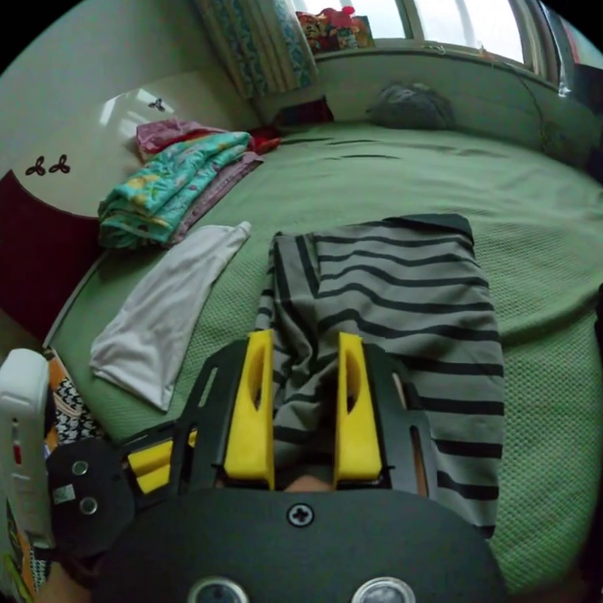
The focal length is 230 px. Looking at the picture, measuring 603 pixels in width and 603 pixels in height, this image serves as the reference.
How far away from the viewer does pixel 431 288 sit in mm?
228

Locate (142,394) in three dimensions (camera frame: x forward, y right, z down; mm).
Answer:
(282, -249, 132)

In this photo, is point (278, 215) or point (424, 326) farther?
point (278, 215)

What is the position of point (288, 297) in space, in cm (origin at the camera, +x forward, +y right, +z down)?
(26.6, -1.5, -0.5)

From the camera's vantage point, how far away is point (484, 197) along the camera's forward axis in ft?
1.20

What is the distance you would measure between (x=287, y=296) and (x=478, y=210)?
391 millimetres

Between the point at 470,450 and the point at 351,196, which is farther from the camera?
the point at 351,196

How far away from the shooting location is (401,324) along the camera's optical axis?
211 mm

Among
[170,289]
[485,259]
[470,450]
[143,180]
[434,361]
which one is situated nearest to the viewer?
[470,450]

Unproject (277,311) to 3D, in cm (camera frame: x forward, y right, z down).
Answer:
(26.7, -2.8, 1.1)

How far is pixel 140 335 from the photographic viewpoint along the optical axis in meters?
0.35

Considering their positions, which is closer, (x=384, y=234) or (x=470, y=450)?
(x=470, y=450)

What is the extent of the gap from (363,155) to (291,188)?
10.81 inches

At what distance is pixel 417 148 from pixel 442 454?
862 mm

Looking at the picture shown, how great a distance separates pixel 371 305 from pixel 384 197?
29.3cm

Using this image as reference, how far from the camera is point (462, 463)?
11.5cm

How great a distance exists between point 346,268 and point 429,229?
5.25 inches

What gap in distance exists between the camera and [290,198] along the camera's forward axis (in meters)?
0.51

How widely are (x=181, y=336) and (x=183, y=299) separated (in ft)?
0.24

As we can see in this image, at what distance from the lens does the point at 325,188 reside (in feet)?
1.64

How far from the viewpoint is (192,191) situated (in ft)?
1.87

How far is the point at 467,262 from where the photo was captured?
0.758 ft

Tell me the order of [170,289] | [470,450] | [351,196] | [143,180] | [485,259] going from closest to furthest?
[470,450], [485,259], [170,289], [351,196], [143,180]
